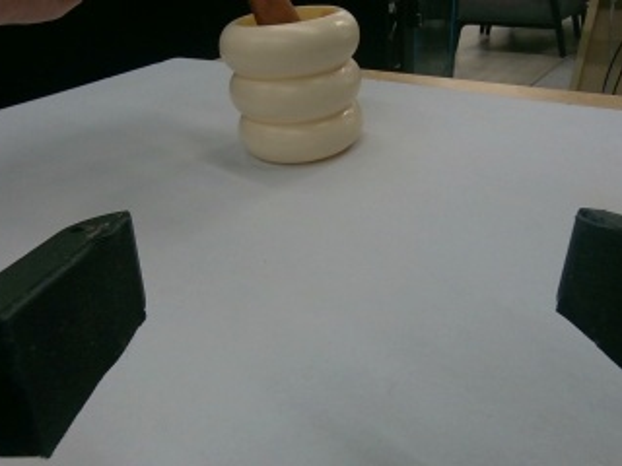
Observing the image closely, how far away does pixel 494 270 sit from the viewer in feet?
0.675

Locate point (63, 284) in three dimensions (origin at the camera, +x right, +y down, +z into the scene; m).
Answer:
(-0.039, 0.008, 0.067)

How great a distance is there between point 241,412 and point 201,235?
0.424ft

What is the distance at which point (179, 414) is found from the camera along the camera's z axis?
0.535 feet

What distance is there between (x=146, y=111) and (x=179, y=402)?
406mm

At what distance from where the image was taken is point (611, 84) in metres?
1.275

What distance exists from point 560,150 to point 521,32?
13.402 feet

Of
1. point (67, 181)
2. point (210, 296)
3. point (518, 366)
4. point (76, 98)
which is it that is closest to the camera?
point (518, 366)

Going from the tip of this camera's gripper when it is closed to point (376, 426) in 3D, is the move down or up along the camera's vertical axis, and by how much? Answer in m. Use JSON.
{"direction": "down", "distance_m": 0.062}

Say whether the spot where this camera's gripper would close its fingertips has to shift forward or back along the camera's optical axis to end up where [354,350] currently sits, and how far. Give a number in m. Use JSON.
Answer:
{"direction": "forward", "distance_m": 0.065}

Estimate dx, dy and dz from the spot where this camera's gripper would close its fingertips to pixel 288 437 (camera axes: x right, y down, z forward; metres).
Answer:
(-0.019, 0.066, 0.037)

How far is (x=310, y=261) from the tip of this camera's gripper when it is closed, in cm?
11.9

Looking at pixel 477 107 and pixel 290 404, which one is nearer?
pixel 290 404

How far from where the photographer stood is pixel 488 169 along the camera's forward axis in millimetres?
289

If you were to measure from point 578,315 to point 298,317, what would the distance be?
12.9 centimetres

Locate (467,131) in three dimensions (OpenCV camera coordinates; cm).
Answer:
(13.0, -8.5, 34.7)

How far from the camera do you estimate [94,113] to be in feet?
1.659

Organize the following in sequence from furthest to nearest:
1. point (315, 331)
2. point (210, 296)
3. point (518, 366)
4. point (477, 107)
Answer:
point (477, 107), point (210, 296), point (315, 331), point (518, 366)

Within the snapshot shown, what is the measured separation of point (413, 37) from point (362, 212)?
5.049 feet

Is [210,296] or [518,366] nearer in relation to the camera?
[518,366]

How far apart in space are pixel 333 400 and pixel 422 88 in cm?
38.2

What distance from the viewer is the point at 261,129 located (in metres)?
0.320

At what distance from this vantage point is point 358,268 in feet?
0.722

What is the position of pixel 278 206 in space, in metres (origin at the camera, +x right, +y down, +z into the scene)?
(-0.021, -0.017, 0.281)

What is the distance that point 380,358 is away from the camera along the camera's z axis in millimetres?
172

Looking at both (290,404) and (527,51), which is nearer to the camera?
(290,404)

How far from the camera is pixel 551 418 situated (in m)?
0.143
